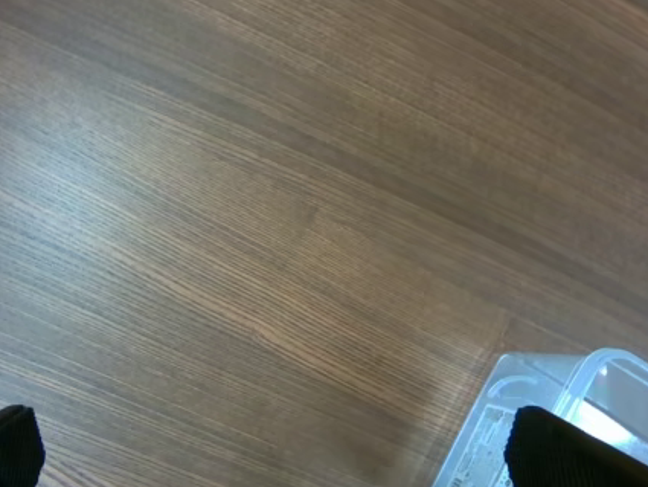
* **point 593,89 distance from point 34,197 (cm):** 42.8
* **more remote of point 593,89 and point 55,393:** point 593,89
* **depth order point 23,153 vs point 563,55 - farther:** point 563,55
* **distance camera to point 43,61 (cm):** 32.0
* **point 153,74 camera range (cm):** 33.7
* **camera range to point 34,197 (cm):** 30.8
